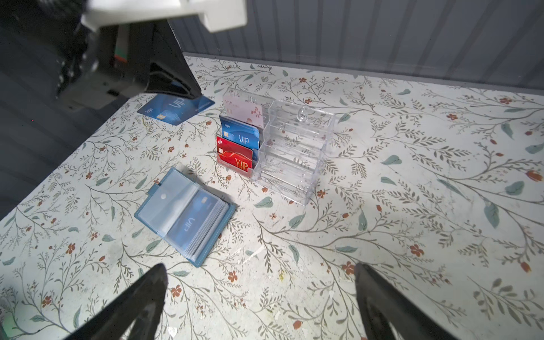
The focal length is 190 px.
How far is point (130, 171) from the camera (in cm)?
43.4
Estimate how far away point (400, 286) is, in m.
0.237
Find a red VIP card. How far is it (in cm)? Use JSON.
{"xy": [235, 153], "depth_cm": 35.6}
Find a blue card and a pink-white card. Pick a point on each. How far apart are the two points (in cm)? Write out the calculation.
Blue card: pixel (240, 132), depth ≈ 34.1 cm
Pink-white card: pixel (246, 111), depth ≈ 33.5 cm
Difference in the image plane ≈ 3.5 cm
Depth difference = 34.1 − 33.5 = 0.6 cm
Distance = √(difference in the image plane² + depth difference²) = √(3.5² + 0.6²) = 3.6 cm
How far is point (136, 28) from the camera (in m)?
0.125
